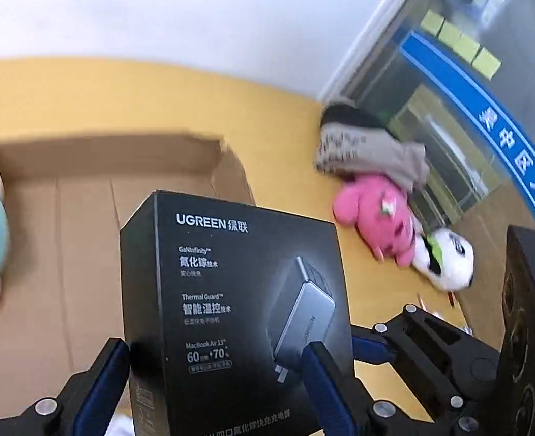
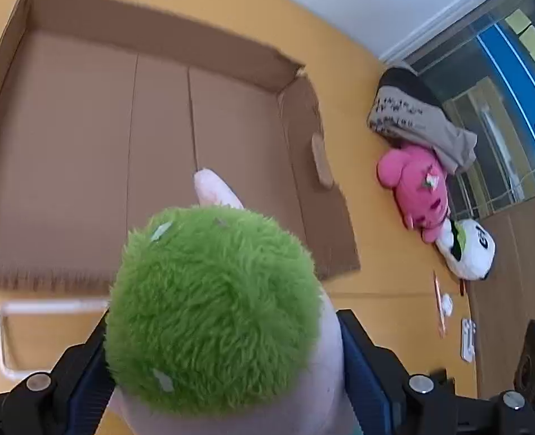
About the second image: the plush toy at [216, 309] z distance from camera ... 8.1 centimeters
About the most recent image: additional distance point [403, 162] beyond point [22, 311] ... 47.4 centimeters
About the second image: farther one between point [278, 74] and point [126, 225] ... Point [278, 74]
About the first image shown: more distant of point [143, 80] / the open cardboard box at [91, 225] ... Point [143, 80]
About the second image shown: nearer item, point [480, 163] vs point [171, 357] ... Point [171, 357]
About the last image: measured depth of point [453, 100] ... 96.4 centimeters
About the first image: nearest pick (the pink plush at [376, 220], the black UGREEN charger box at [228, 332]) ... The black UGREEN charger box
